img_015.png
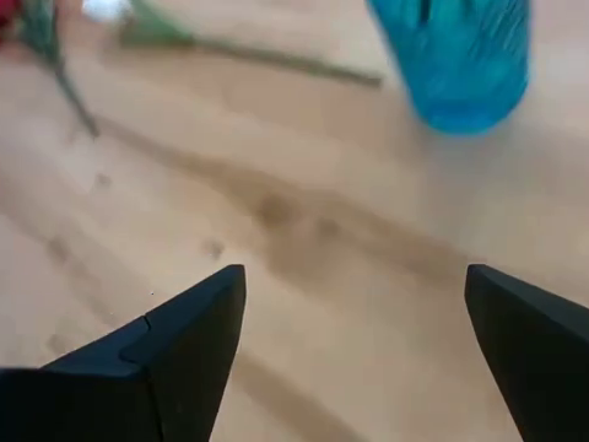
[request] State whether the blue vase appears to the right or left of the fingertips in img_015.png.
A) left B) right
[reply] B)
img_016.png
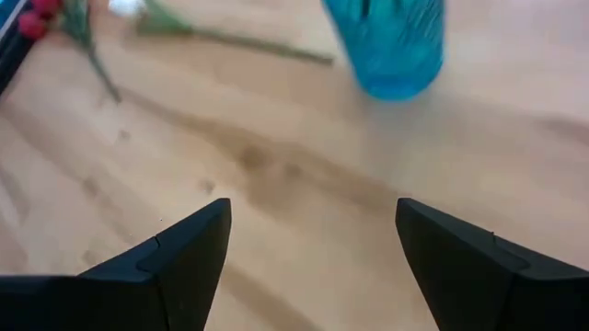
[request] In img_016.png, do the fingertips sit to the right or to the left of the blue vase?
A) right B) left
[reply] B)
